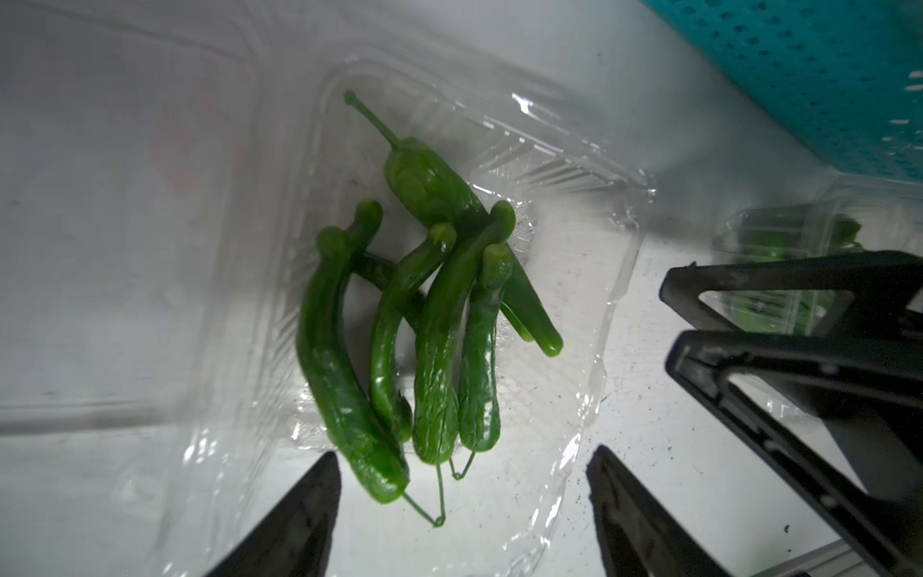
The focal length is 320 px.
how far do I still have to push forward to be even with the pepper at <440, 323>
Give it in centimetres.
Around 3.8 centimetres to go.
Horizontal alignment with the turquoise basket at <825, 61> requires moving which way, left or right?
Looks like right.
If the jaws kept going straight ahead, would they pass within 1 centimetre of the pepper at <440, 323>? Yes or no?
no
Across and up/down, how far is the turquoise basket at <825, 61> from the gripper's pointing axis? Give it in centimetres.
Move 16.6 centimetres to the right and 10.6 centimetres up.
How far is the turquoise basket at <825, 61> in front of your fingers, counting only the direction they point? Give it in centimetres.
11.1 centimetres in the pointing direction.
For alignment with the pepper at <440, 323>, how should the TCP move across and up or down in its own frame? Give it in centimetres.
Aligning the claw with the pepper at <440, 323> in the gripper frame takes 0.7 centimetres to the left and 2.2 centimetres up.
